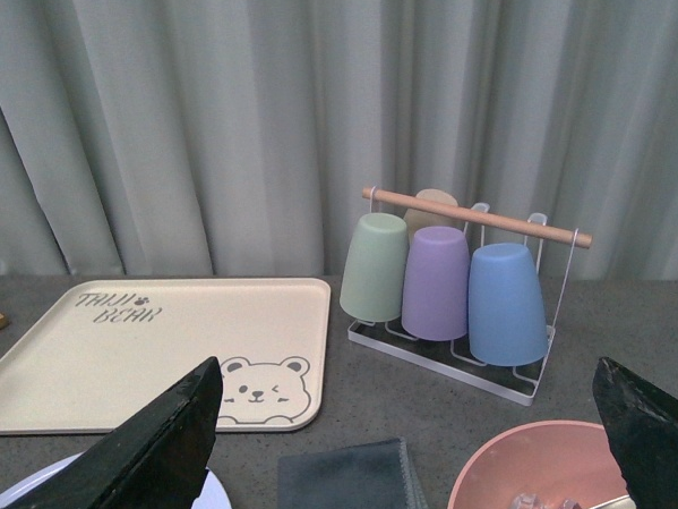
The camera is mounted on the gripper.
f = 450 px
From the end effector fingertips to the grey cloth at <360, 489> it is 32 centimetres.
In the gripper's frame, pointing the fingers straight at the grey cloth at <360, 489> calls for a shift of 1 centimetre left and 28 centimetres down.
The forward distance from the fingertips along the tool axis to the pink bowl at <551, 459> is 15 centimetres.
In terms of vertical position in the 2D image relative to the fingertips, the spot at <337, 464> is further down.
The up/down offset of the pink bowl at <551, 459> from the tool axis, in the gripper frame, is 23 centimetres down.
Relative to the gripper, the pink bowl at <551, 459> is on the right.
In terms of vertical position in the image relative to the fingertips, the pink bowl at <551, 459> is further down.
